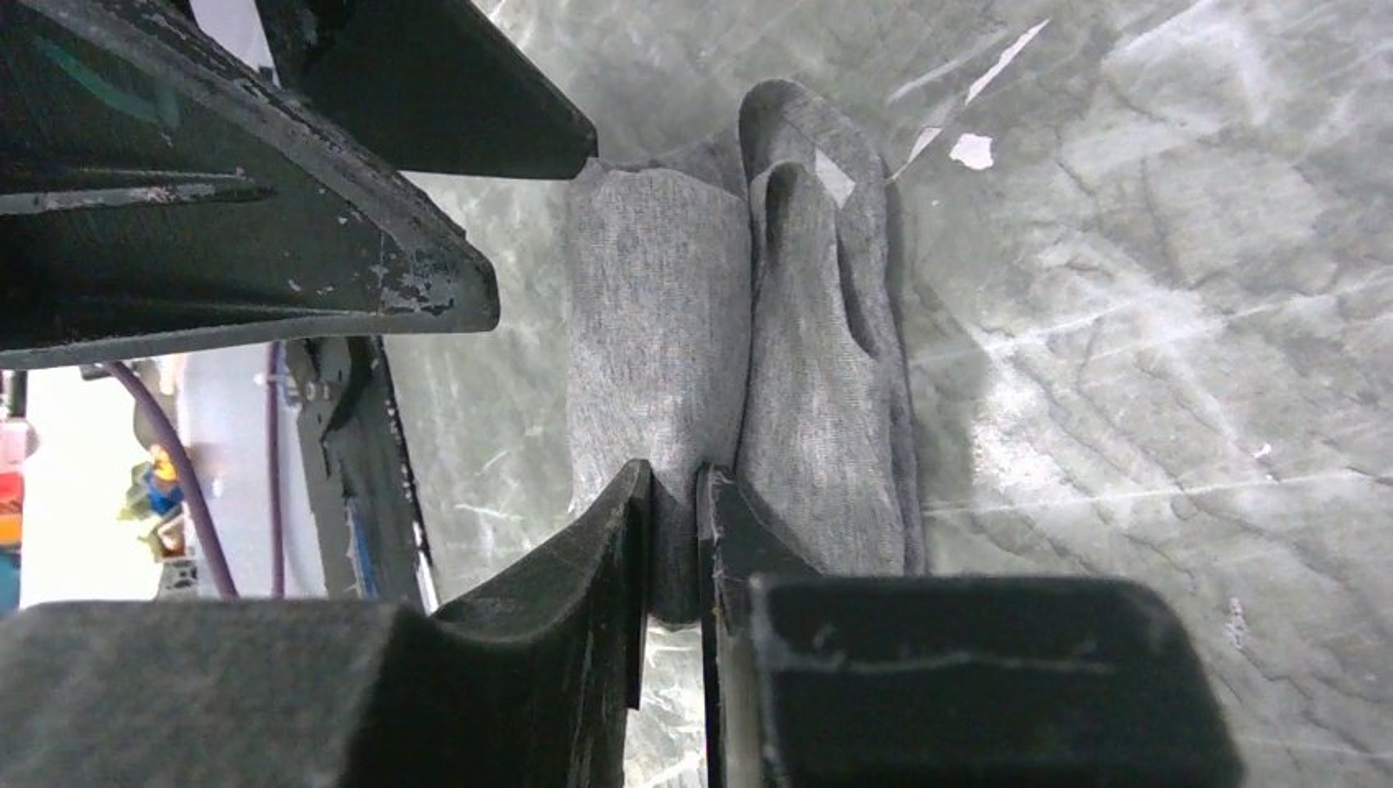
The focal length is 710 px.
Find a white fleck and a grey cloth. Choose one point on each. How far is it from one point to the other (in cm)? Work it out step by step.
White fleck: at (970, 151), depth ~ 13.0 cm
Grey cloth: at (738, 357), depth ~ 14.9 cm
Gap in the image plane ~ 5.6 cm
Depth gap = 14.9 - 13.0 = 1.9 cm
Distance = sqrt(gap in the image plane**2 + depth gap**2) = sqrt(5.6**2 + 1.9**2) = 5.9 cm
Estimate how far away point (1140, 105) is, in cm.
11.0
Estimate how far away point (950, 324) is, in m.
0.132
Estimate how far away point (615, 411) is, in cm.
14.7
